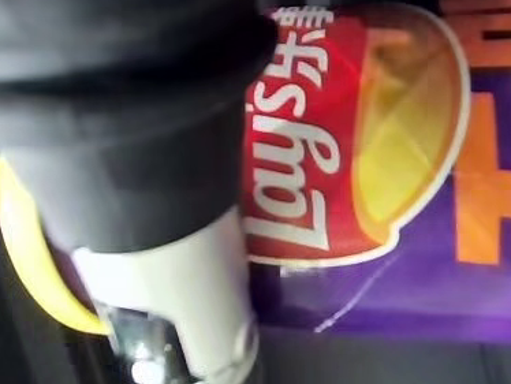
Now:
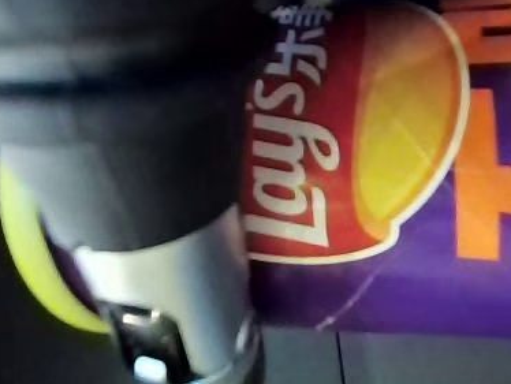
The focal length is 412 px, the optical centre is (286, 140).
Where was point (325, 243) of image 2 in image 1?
moved
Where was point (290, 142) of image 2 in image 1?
moved
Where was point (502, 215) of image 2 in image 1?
moved
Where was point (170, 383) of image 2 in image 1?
on the gripper
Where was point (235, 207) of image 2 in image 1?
on the gripper
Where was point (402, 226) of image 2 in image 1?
moved
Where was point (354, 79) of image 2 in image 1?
moved
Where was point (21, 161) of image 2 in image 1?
on the gripper
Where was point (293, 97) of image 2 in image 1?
moved
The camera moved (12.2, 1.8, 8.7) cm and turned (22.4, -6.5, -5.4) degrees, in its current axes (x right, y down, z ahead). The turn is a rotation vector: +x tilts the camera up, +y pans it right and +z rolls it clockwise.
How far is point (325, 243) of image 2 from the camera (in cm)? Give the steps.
Same point in image 1: it moved, so can't triangulate
Depth by eye ≈ 7.6 cm
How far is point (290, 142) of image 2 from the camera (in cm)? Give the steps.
Same point in image 1: it moved, so can't triangulate
Depth by eye ≈ 7.7 cm
